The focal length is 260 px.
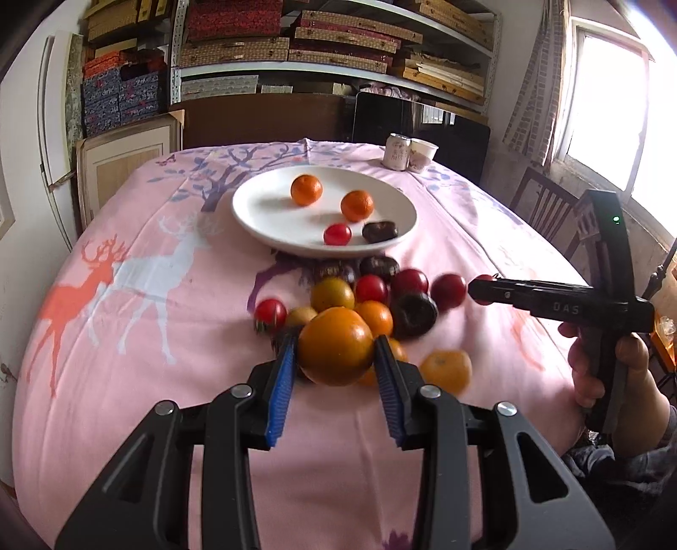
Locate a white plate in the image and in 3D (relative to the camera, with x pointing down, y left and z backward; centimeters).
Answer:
[262,211], at (-9.5, 10.1, -35.0)

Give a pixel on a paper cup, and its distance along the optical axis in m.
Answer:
[422, 154], 0.588 m

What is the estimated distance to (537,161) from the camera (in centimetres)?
107.5

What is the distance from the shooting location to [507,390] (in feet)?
0.587

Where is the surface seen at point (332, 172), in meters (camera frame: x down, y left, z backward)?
(-0.190, 0.004, -0.440)

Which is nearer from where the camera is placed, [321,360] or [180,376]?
[321,360]

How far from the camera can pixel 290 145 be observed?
64.2 centimetres

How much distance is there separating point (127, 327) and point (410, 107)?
150.0 centimetres

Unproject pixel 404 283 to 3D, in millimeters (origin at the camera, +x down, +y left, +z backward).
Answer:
(4, -66, -241)

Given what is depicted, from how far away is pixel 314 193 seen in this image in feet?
1.178

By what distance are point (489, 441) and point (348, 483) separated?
10.7cm

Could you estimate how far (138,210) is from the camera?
1.072ft

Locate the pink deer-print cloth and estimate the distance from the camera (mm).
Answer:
(126,296), 207 mm

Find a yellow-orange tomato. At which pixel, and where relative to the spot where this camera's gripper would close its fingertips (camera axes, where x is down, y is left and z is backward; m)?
(336, 346), offset (-0.007, -0.001, 0.026)

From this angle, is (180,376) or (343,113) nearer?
(180,376)

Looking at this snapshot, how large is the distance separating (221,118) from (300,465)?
136.2 cm

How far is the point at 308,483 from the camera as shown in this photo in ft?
0.394

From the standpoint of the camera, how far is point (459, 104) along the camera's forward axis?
50.45 inches

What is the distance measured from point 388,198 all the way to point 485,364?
0.293 meters

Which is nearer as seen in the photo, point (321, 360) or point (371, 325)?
point (321, 360)

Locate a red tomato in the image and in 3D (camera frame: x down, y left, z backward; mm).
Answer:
[337, 234], at (-50, -3, -290)

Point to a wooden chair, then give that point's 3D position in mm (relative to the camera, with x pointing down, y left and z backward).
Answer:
(546,207), at (-285, -851, -763)

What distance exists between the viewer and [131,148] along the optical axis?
0.854 m
